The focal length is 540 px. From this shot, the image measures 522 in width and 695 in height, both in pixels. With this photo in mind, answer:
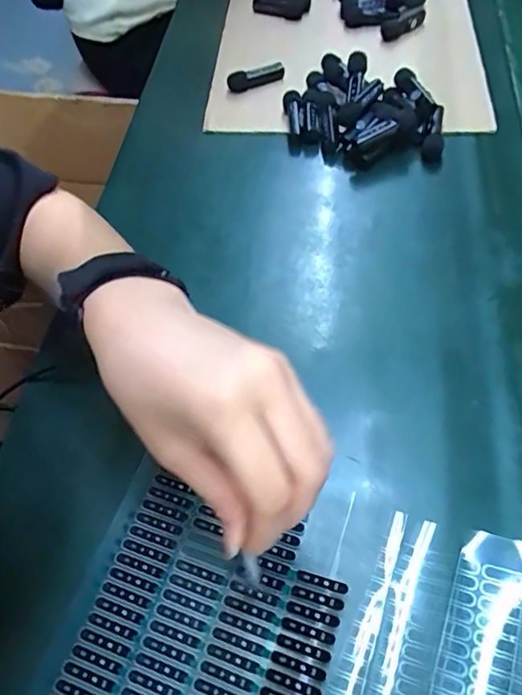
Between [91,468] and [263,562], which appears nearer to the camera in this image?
[263,562]

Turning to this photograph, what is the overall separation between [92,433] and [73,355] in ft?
0.197

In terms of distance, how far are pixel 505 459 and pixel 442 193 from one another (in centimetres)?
27.0

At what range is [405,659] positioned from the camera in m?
0.300

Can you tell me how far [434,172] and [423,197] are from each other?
0.116 feet

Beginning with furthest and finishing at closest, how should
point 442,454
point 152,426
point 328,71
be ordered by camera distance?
point 328,71 > point 442,454 > point 152,426

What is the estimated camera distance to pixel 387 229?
0.488 m

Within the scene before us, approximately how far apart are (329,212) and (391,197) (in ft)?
0.210

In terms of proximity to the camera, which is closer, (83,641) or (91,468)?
(83,641)

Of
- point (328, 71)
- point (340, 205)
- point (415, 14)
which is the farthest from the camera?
point (415, 14)

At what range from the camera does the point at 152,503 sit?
0.354 metres

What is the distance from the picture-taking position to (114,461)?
0.386 metres

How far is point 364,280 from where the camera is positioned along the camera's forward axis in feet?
1.485

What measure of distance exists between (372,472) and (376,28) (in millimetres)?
554

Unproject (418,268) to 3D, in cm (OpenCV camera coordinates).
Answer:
(13.3, -6.7, 45.5)

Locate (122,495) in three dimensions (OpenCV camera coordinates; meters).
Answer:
(-0.097, 0.103, 0.375)

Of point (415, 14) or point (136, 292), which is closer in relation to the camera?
point (136, 292)

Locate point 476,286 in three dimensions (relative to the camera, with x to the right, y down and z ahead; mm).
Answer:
(175, -49, 435)

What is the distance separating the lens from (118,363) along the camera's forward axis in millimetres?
215

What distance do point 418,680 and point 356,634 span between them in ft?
0.126

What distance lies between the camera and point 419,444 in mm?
368

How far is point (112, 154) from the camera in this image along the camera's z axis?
2.645 feet

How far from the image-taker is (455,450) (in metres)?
0.362
